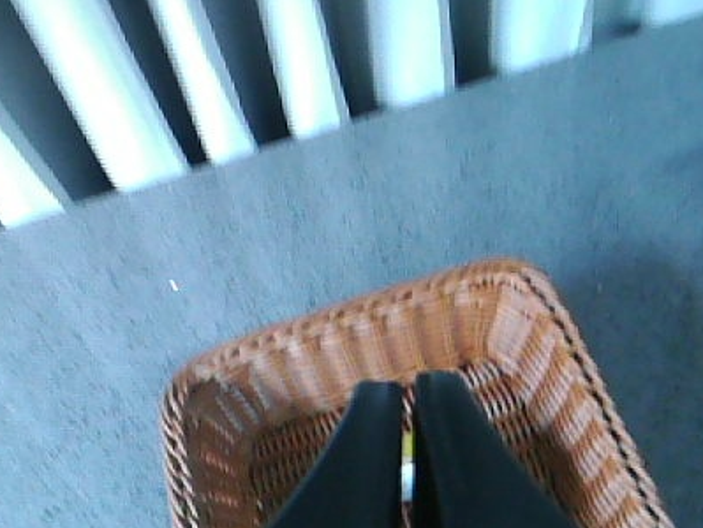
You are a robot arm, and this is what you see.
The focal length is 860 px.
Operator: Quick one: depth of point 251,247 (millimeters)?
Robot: 655mm.
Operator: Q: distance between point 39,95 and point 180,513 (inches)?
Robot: 12.9in.
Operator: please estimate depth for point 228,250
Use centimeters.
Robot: 65.7cm.
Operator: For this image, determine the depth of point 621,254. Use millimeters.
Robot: 602mm.
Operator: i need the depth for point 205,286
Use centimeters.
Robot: 64.1cm.
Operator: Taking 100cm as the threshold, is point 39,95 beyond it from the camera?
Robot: No.
